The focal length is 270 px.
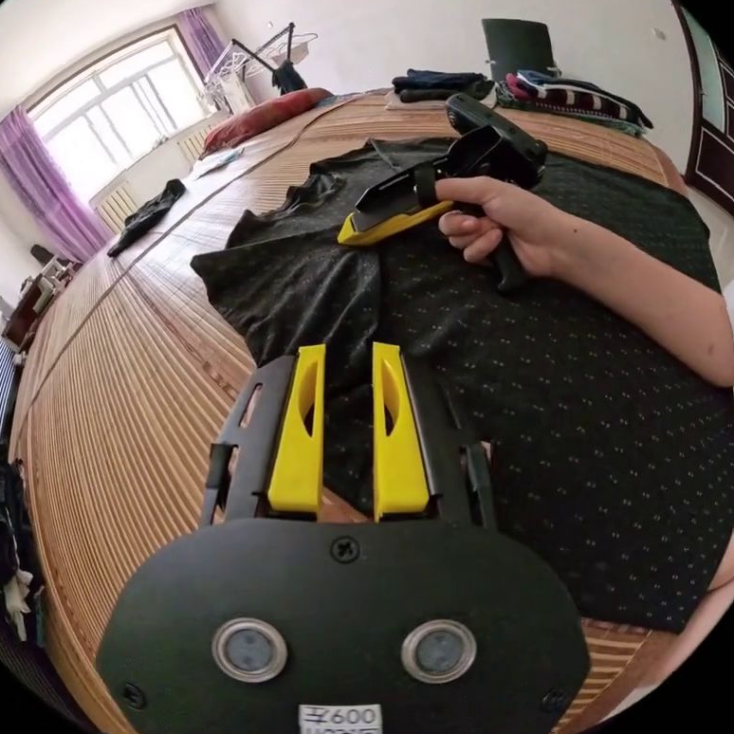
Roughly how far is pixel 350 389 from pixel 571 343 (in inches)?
8.28

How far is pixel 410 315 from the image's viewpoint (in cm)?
25.9

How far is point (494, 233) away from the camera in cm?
21.2

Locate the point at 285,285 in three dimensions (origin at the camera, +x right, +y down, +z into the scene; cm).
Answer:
(-10.5, -10.5, 32.5)

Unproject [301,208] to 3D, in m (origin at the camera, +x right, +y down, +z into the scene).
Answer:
(-0.119, -0.294, 0.430)

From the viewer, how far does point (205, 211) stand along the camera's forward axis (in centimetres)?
57.9

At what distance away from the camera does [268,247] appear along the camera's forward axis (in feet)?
1.16

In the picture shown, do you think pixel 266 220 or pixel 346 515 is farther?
pixel 266 220

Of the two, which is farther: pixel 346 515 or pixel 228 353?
pixel 228 353

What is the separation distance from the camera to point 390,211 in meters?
0.24

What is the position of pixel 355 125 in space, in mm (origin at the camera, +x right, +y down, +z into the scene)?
(-20, -765, 635)

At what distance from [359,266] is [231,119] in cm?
158.9

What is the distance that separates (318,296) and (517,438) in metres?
0.25

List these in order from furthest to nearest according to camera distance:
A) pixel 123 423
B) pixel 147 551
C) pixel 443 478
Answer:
pixel 123 423, pixel 147 551, pixel 443 478

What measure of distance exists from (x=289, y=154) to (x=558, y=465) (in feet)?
3.14

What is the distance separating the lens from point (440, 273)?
27.5cm

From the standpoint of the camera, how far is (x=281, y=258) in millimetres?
353

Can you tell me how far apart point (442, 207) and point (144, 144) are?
16.956ft

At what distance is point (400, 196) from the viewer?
0.23 m

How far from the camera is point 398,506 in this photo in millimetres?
67

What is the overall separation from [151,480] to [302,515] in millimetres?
296

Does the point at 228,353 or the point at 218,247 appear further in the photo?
the point at 218,247

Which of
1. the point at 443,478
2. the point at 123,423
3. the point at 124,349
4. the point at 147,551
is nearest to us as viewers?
the point at 443,478
